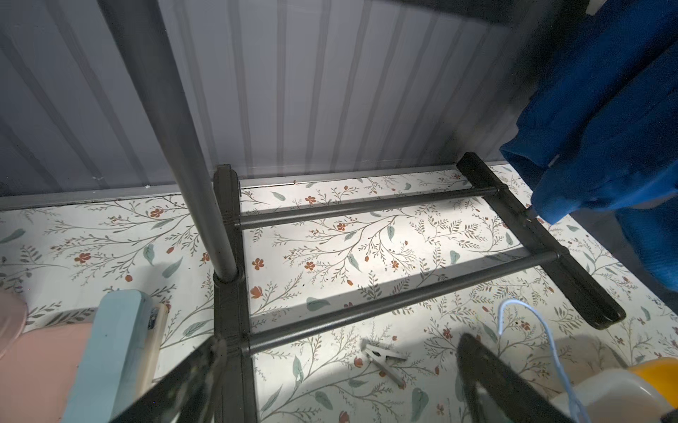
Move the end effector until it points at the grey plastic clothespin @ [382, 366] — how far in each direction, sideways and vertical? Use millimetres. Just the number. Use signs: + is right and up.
(+54, -205)
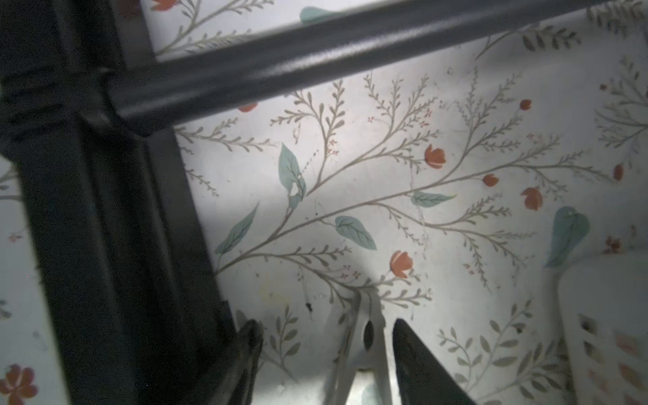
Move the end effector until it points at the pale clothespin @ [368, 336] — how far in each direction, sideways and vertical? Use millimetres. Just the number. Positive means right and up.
(+19, -3)
